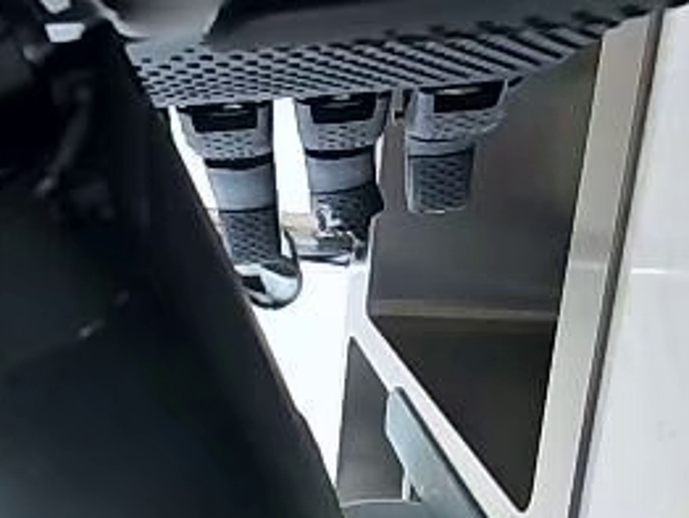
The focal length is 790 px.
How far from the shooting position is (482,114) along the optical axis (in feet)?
0.51

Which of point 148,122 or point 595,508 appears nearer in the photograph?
point 148,122

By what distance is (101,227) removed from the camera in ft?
0.20

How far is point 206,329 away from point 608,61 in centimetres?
22.9

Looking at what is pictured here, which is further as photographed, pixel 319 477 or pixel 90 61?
pixel 319 477

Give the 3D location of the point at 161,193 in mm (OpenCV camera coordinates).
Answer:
(-15, -5, 64)

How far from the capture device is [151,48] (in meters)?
0.07

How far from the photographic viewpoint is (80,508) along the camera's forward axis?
0.07 m

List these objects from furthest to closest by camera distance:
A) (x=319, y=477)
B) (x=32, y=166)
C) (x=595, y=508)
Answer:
(x=595, y=508)
(x=319, y=477)
(x=32, y=166)

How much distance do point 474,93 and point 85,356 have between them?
0.334ft

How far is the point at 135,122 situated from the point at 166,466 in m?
0.03

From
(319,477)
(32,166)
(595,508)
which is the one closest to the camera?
(32,166)

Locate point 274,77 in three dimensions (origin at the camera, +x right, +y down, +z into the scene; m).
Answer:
(-0.008, -0.020, 0.090)

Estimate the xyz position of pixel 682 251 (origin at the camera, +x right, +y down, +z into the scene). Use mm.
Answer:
(86, -2, 222)

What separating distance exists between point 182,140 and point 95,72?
0.09 meters

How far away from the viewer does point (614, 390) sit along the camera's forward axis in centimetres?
25.0

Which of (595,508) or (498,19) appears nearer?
(498,19)

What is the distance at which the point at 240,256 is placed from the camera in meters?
0.18

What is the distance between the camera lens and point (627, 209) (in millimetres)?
252

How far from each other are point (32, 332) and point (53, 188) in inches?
0.47

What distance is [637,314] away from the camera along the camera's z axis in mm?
242

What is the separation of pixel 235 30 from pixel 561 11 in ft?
0.09

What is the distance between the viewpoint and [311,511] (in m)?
0.08
